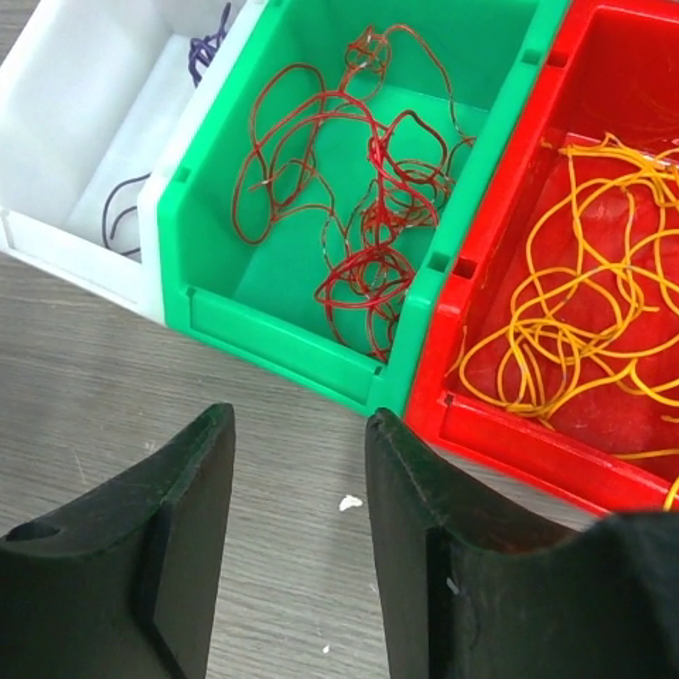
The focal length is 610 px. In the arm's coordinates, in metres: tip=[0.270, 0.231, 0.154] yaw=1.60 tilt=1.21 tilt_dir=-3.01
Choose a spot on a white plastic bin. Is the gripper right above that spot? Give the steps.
White plastic bin: at (84, 120)
Going straight down, the gripper lands at: (380, 479)
Error right in the image ≈ -0.154 m
Error up in the image ≈ 0.200 m
Image right, in the arm's axes = (cos(yaw), sin(yaw)) = (cos(1.60), sin(1.60)) = (-0.029, 1.000)
Image up, in the arm's axes = (-sin(yaw), cos(yaw)) = (-1.000, -0.029)
Move = error right × image right + error up × image up = -0.154 × (-0.029, 1.000) + 0.200 × (-1.000, -0.029) = (-0.196, -0.160) m
Goal = tip + move = (0.270, 0.231) + (-0.196, -0.160) = (0.074, 0.071) m
Distance to move = √((-0.196)² + (-0.160)²) = 0.253 m
Lined up (within 0.02 m)? 0.253 ≥ 0.02, so no
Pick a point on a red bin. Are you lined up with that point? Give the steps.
Red bin: at (662, 77)
Going straight down, the gripper lands at: (380, 479)
Error right in the image ≈ 0.127 m
Error up in the image ≈ 0.146 m
Image right, in the arm's axes = (cos(yaw), sin(yaw)) = (cos(1.60), sin(1.60)) = (-0.029, 1.000)
Image up, in the arm's axes = (-sin(yaw), cos(yaw)) = (-1.000, -0.029)
Move = error right × image right + error up × image up = 0.127 × (-0.029, 1.000) + 0.146 × (-1.000, -0.029) = (-0.150, 0.123) m
Goal = tip + move = (0.270, 0.231) + (-0.150, 0.123) = (0.120, 0.354) m
Distance to move = √((-0.150)² + 0.123²) = 0.194 m
Lined up (within 0.02 m)? 0.194 ≥ 0.02, so no
